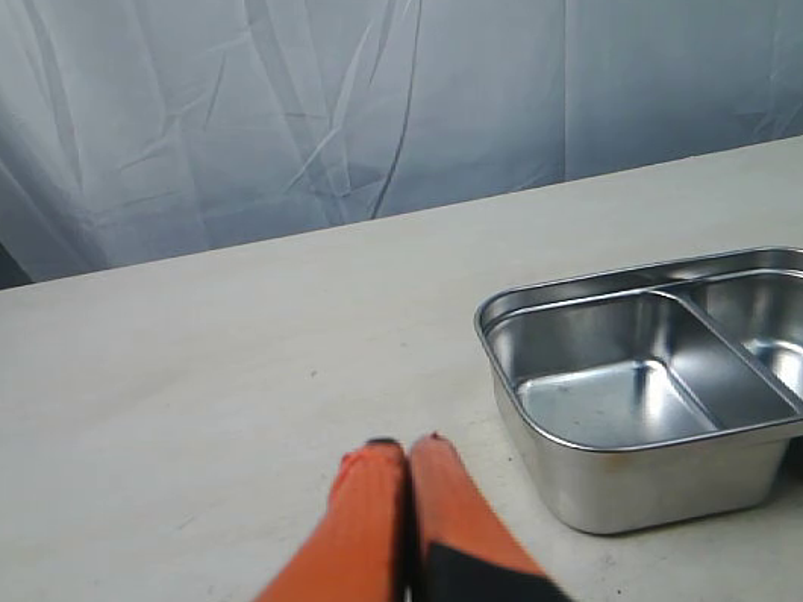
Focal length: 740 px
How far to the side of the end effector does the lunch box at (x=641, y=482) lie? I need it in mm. Around 103 mm right.
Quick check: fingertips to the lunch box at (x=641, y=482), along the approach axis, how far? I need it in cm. Roughly 17.3 cm ahead of the tips.
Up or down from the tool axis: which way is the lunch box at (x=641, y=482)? It's down.
